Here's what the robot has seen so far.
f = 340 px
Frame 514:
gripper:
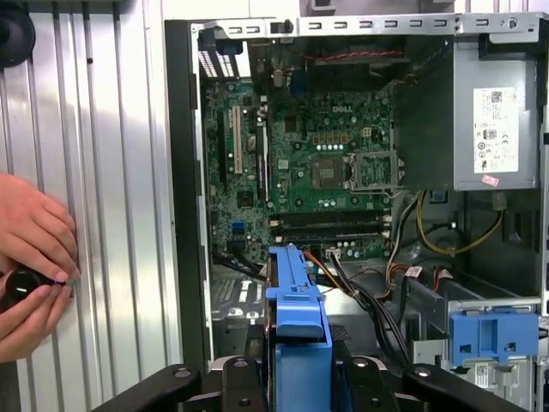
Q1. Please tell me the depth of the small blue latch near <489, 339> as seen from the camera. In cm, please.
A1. The depth is 32.2 centimeters.

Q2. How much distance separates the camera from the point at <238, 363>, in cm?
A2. It's roughly 11.3 centimeters from the lens.

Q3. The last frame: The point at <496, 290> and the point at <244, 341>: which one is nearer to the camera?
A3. The point at <496, 290> is closer to the camera.

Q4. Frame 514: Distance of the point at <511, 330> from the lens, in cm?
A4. The depth is 31.6 centimeters.

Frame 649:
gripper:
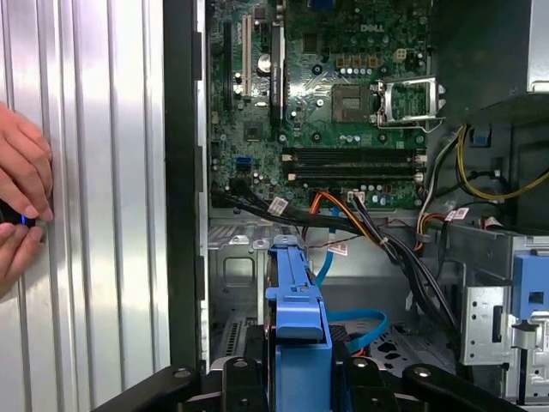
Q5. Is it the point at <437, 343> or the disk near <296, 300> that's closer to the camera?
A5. The disk near <296, 300>, I think.

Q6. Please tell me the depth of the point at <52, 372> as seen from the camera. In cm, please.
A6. Close to 41.8 centimeters.

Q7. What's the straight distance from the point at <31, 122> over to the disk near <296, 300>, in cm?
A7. Just about 41.3 centimeters.

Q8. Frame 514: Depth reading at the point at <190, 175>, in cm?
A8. Roughly 29.6 centimeters from the viewpoint.

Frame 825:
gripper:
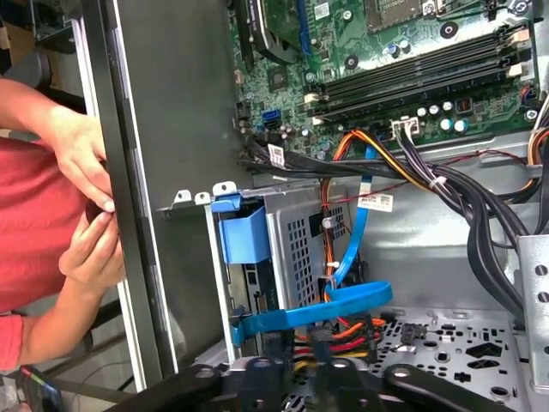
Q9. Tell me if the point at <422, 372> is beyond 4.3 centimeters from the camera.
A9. yes

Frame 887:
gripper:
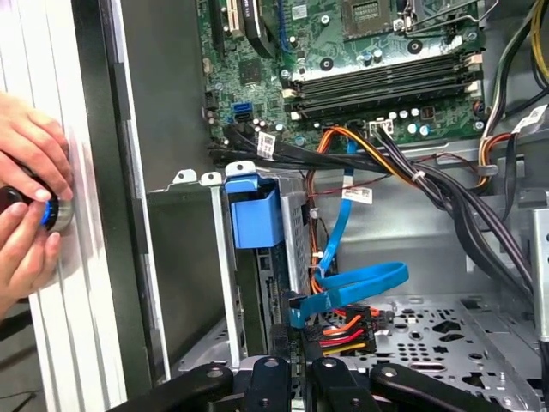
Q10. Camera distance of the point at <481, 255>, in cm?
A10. Close to 19.3 centimeters.

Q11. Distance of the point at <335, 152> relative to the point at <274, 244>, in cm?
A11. Approximately 14.8 centimeters.

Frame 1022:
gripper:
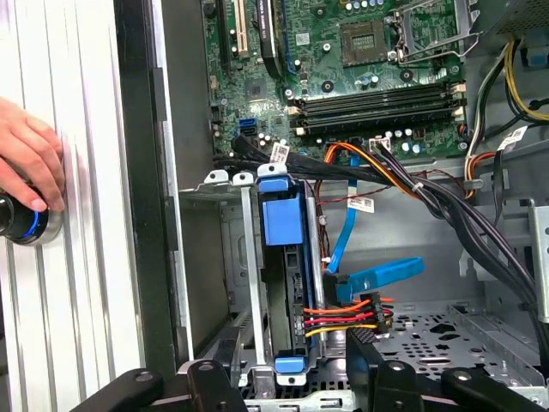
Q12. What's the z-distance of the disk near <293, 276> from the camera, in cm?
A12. About 20.5 centimeters from the camera.

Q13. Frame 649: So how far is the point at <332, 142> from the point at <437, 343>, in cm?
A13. Roughly 24.9 centimeters.

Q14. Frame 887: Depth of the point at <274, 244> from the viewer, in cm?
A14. I'd say 18.7 centimeters.

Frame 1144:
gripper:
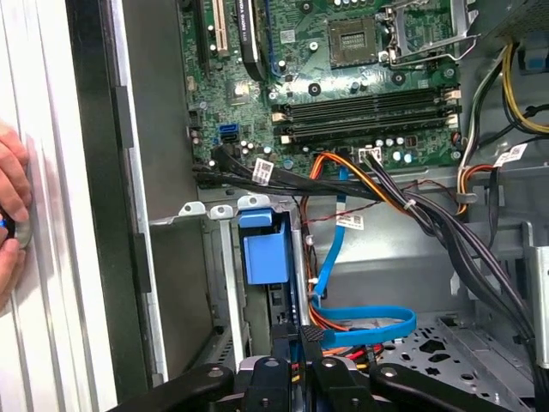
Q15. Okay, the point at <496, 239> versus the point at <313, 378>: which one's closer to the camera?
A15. The point at <313, 378>, by the look of it.

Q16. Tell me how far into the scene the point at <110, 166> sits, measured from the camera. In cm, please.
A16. The point at <110, 166> sits about 17.2 centimeters away.

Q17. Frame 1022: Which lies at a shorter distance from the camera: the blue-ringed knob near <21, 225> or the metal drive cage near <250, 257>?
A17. The metal drive cage is nearer.

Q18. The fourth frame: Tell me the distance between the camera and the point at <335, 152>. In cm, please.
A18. Its depth is about 30.5 centimeters.

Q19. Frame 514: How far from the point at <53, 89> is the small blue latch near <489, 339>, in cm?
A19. roughly 59.9 centimeters

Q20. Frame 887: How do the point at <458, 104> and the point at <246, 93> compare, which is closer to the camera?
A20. Looks like the point at <458, 104>.

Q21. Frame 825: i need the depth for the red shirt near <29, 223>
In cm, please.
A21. Roughly 63.1 centimeters.

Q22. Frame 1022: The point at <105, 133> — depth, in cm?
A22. Roughly 39.3 centimeters.

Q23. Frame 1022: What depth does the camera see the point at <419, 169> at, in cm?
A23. Estimated at 32.9 centimeters.

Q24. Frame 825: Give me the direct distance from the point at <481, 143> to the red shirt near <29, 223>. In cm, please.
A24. Just about 72.4 centimeters.

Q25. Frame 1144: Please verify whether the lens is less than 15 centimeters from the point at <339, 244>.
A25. no

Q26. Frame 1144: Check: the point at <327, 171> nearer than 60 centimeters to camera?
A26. yes

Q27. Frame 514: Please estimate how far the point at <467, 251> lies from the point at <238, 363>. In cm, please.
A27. Estimated: 42.5 centimeters.

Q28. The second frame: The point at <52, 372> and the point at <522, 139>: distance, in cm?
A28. About 62.6 centimeters apart.

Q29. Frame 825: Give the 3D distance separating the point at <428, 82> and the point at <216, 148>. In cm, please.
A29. About 18.2 centimeters.

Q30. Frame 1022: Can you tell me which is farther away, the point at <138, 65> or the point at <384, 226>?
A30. Farther: the point at <384, 226>

